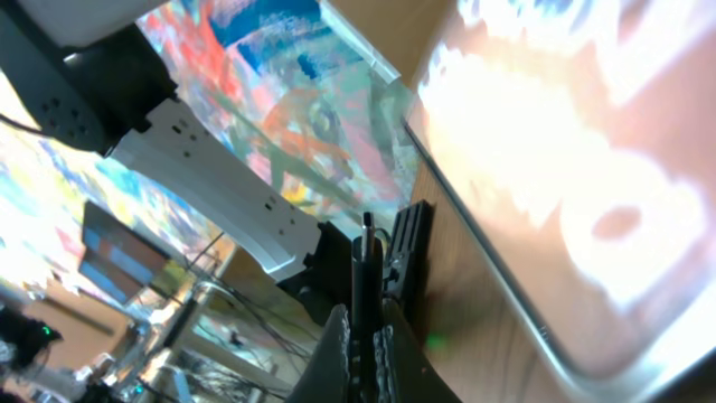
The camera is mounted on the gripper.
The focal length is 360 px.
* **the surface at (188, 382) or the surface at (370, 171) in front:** surface at (370, 171)
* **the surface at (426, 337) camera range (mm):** 412
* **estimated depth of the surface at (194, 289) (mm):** 1542
